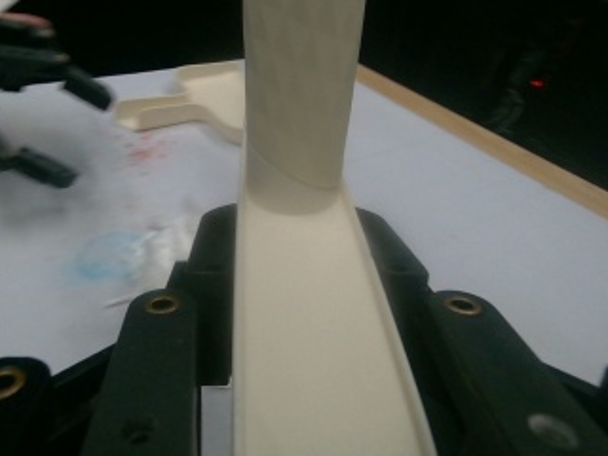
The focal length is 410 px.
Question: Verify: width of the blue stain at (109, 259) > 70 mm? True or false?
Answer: False.

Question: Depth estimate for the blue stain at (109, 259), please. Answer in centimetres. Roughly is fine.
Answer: It's roughly 27 cm from the lens.

